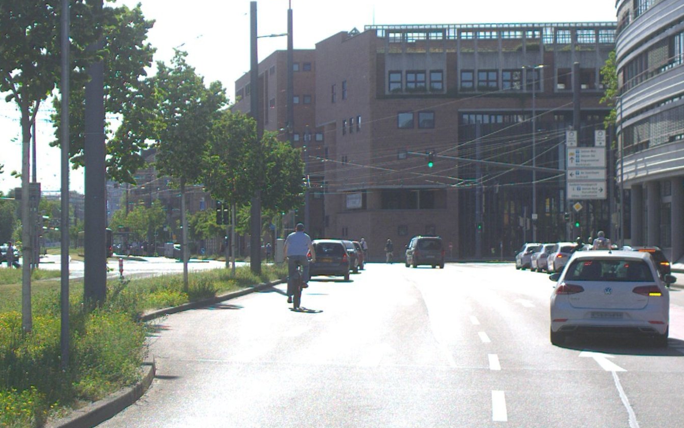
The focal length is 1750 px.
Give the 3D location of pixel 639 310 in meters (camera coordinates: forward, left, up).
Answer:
(25.38, -4.29, -1.38)

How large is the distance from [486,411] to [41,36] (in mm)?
9296

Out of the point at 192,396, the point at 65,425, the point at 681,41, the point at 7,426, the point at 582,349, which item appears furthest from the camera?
the point at 681,41

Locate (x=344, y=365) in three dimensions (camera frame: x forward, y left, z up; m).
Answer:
(20.50, -0.03, -1.76)

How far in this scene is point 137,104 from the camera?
33889 millimetres

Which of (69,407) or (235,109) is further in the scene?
(235,109)

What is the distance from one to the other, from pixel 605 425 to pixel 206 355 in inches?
319

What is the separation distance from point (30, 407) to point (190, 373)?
6.38 meters

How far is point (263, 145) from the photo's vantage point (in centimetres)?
5728

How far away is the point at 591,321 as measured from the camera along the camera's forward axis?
1003 inches

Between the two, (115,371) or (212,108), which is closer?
(115,371)

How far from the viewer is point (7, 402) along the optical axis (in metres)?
12.2

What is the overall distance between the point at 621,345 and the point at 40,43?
9.90 metres

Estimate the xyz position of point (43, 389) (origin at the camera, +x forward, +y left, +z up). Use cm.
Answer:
(1389, 238, -139)

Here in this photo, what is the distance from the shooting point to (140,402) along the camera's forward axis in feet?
48.8

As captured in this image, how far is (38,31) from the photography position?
21.6 metres

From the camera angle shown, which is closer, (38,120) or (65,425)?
(65,425)

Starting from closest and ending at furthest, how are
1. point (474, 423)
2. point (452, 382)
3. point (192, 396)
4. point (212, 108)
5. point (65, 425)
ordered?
1. point (65, 425)
2. point (474, 423)
3. point (192, 396)
4. point (452, 382)
5. point (212, 108)

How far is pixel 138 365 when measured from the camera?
52.2 ft

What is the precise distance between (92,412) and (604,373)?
341 inches

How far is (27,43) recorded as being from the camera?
21.6m

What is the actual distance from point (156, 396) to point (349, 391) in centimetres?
185

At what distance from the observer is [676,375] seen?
20.4m
